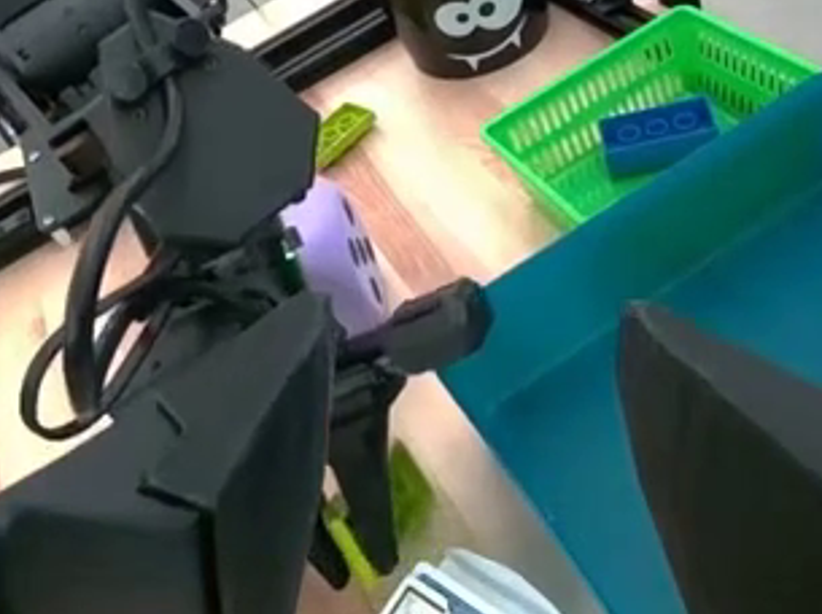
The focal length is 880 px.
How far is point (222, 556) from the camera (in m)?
0.063
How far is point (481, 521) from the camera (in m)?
0.395
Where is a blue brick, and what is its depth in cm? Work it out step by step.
Location: (650, 122)
Edge pixels: (604, 149), (712, 125)
Size in pixels = √((712 - 604)² + (149 - 125)²) = 111 px
Actual size ≈ 6.4 cm
Distance from the camera = focal length · actual size / size in pixels = 880 · 6.4 / 111 = 50.7 cm
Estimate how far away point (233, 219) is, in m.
0.270
